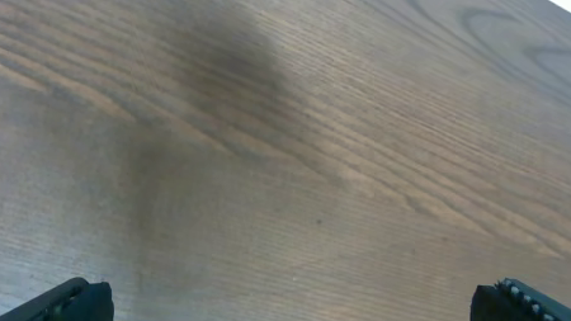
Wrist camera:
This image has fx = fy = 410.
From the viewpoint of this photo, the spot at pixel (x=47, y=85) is 292 mm away.
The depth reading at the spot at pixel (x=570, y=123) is 491 mm.
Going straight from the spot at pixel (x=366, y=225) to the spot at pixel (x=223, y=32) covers 205 mm.
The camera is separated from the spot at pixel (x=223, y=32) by 353 mm.
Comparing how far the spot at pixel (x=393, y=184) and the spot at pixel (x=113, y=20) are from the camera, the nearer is the spot at pixel (x=113, y=20).
